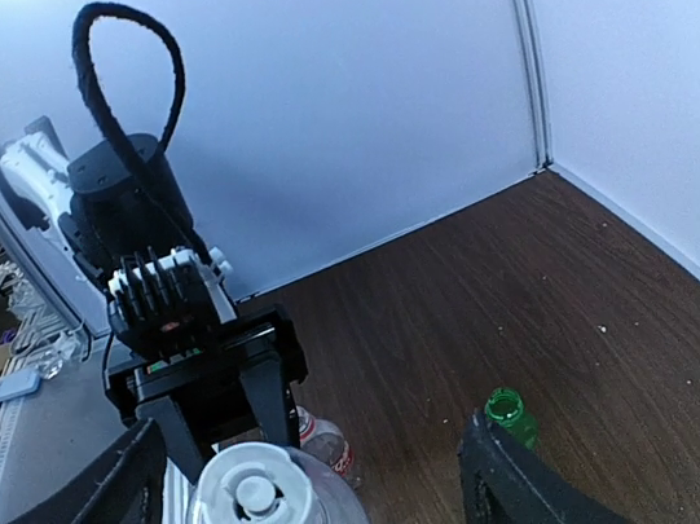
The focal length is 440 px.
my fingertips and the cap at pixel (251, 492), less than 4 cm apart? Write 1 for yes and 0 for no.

1

